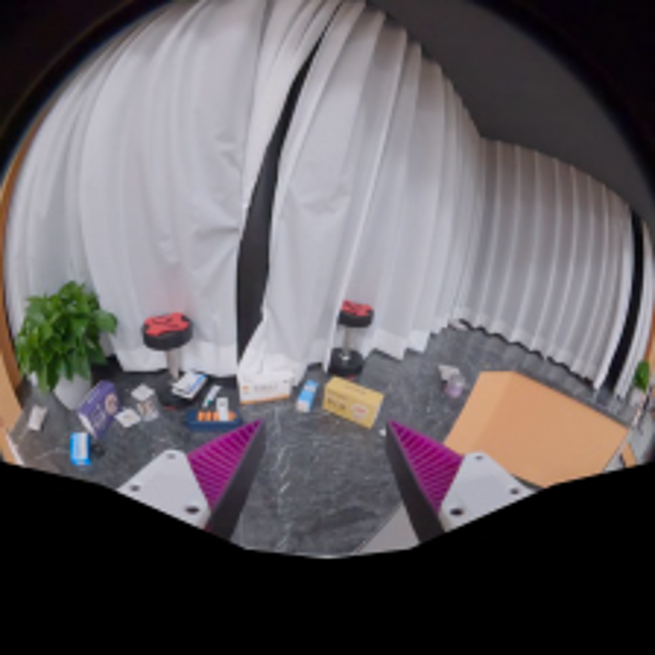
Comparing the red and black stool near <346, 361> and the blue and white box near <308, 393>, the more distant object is the red and black stool.
